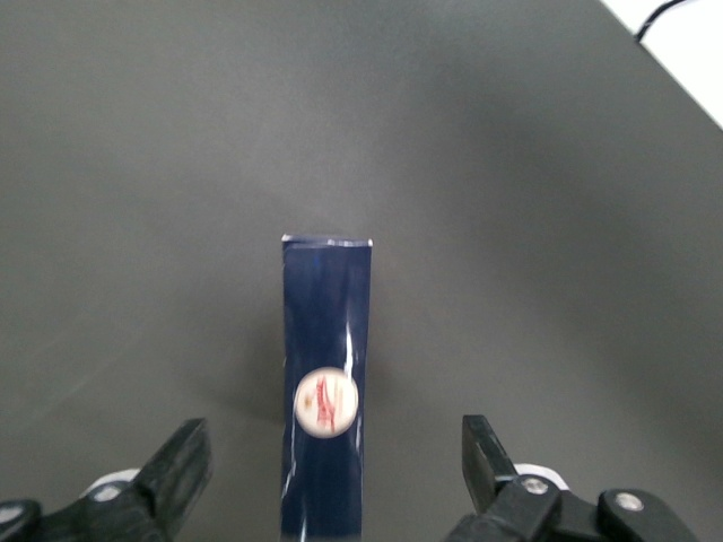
Calculate the distance from the surface at 176,77 to the narrow blue box at 327,339. Measure in mm.
229
Would the narrow blue box at 327,339 be more than 400 millimetres from the camera in this shot? True or false?
False.
dist the surface at 252,241 to the surface at 658,243? Measure in mm.
325
please estimate depth for the surface at 658,243
Measure in mm.
357
Please tell me the depth of the surface at 507,72 as seen from the camera. Measure in mm.
333
How far would I have to move to get from the surface at 507,72 to the surface at 118,215 in a straight line? Measure in mm.
309
Estimate the distance from the camera to the surface at 118,215. Measure in mm.
314
